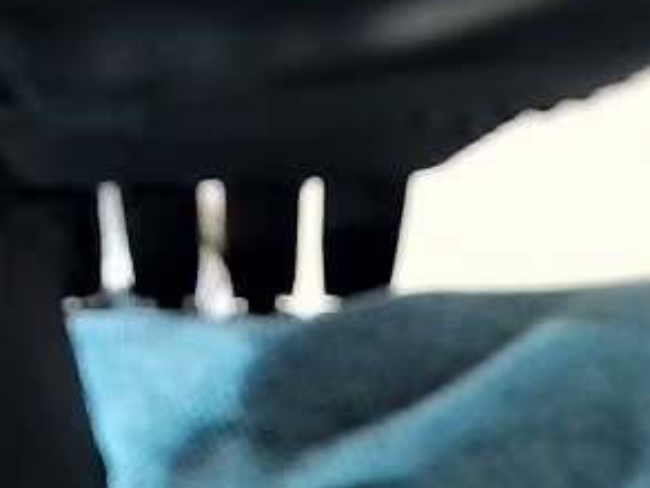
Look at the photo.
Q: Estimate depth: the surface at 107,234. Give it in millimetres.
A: 131 millimetres
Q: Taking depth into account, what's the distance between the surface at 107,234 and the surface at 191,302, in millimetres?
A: 24 millimetres
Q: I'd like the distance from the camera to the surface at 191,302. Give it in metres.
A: 0.142 metres
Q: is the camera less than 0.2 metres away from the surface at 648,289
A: Yes
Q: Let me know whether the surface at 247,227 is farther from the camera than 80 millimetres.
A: Yes
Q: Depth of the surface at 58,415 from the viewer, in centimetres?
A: 6.6 centimetres
